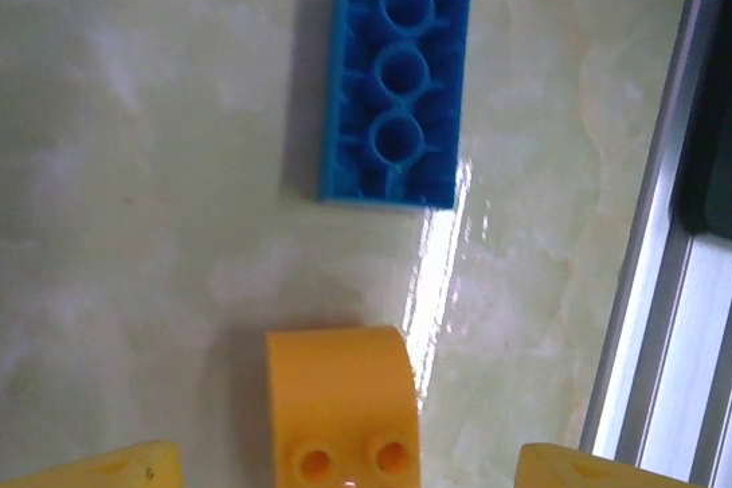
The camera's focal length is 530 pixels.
Q1. Ranking the objects by how close they appear to the image's bottom edge, closest first, does the blue lego at [396, 75] rank above the yellow-orange lego at [343, 412]?
A1. no

Q2. If detections are sorted by top-left-origin y in ascending order, which comes first, the yellow-orange lego at [343, 412] or the blue lego at [396, 75]?
A2. the blue lego

